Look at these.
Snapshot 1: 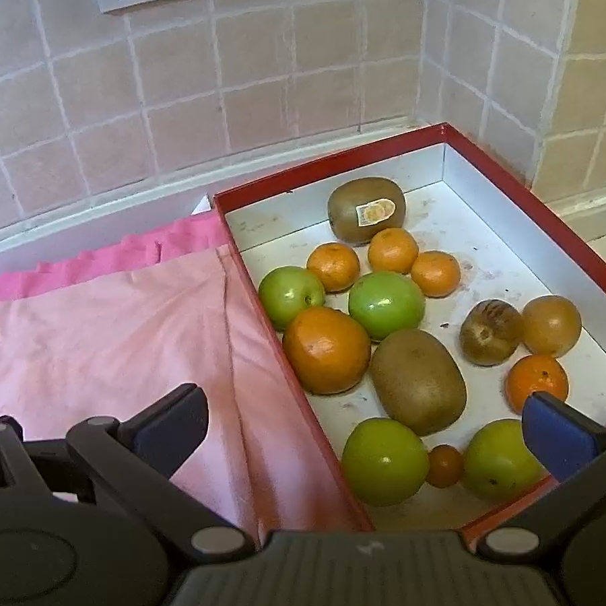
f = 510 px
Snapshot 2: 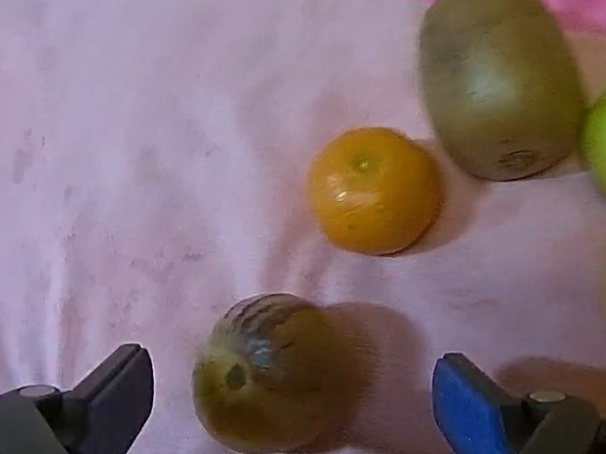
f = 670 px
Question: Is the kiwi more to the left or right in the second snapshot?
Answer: Right

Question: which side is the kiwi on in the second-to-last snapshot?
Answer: Right

